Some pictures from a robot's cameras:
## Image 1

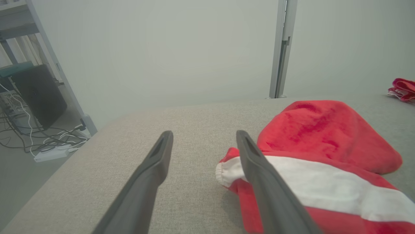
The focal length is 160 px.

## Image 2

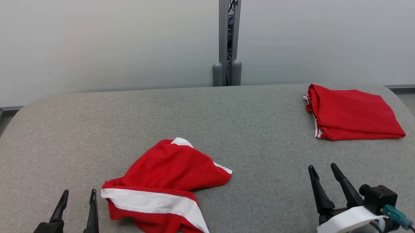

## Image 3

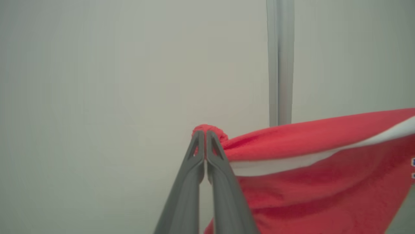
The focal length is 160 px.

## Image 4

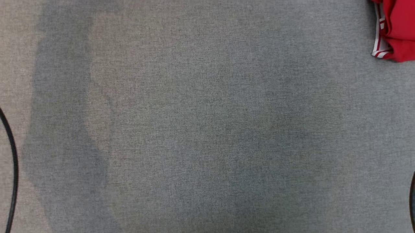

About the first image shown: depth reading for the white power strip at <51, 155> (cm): 93.7
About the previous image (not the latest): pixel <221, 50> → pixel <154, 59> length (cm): 13.9
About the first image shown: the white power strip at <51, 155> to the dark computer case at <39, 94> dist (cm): 66.5
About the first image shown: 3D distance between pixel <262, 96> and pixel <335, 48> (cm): 36.7
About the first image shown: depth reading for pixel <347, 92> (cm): 76.8
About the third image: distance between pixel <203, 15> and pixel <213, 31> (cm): 3.5
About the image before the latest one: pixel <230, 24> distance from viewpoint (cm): 32.8
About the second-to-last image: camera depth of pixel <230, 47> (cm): 34.1
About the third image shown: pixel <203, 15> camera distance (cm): 30.7
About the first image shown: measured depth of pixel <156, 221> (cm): 18.5
